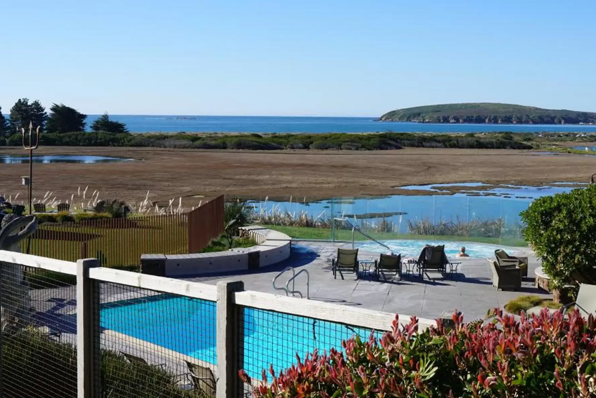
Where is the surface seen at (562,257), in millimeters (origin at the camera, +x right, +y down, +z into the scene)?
(4890, 1070, 15025)

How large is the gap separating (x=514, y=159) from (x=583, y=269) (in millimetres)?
66818

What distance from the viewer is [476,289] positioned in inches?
717

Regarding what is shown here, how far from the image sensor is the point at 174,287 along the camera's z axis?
5.01 meters

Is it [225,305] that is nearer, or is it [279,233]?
[225,305]

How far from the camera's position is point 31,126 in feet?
82.8

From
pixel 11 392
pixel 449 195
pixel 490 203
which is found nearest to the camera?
pixel 11 392

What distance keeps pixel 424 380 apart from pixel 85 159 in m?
72.9

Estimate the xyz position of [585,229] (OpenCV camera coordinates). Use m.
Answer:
(5.19, 0.53, 14.63)

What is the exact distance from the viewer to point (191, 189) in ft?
154

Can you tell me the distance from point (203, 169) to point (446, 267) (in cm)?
4302

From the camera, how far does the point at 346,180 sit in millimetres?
55780

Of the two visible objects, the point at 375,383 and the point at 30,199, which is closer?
the point at 375,383

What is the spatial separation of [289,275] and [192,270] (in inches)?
93.8

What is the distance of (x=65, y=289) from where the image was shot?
26.3 feet

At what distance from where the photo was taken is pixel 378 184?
5308cm

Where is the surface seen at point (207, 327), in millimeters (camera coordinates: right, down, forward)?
(-1201, 1698, 10497)

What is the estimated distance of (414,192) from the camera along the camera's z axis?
159 feet

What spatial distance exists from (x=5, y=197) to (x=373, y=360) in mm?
38949

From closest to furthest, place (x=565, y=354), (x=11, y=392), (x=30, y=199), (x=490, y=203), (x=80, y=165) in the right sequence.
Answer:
1. (x=565, y=354)
2. (x=11, y=392)
3. (x=30, y=199)
4. (x=490, y=203)
5. (x=80, y=165)

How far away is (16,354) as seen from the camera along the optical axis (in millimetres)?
6659

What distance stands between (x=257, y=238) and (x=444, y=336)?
761 inches
